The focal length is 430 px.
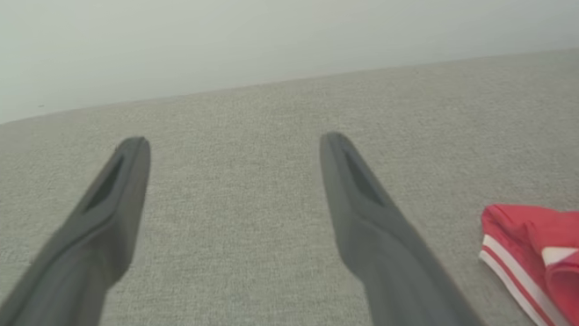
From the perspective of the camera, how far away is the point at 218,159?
35.3cm

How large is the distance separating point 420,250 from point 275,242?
0.202 metres

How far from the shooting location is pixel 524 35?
65.8 centimetres

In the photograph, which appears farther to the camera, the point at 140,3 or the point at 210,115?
the point at 140,3

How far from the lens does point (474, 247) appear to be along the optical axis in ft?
0.843

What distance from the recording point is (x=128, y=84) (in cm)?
67.3

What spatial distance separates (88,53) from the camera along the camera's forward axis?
0.640m

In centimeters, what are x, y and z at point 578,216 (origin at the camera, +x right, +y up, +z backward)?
(15.4, -2.8, -24.0)

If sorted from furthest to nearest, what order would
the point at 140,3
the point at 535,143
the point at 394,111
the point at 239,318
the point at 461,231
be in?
the point at 140,3 → the point at 394,111 → the point at 535,143 → the point at 461,231 → the point at 239,318

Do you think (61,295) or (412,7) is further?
(412,7)

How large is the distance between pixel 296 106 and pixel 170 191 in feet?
0.524

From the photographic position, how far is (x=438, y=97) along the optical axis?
15.89 inches

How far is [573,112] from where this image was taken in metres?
0.356

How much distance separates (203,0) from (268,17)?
0.099m

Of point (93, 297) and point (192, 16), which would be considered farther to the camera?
point (192, 16)

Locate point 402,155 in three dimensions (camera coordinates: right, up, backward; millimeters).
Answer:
(85, 6, -331)

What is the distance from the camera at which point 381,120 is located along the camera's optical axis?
1.237 ft

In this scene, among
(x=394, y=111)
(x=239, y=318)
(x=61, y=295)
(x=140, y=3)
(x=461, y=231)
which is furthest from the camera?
(x=140, y=3)

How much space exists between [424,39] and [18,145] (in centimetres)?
56.6

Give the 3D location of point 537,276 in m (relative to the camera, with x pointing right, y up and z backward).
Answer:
(0.120, -0.055, -0.221)

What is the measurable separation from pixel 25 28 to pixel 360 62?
1.718 feet

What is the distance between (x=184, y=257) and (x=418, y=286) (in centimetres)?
21.9

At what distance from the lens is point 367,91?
17.02 inches
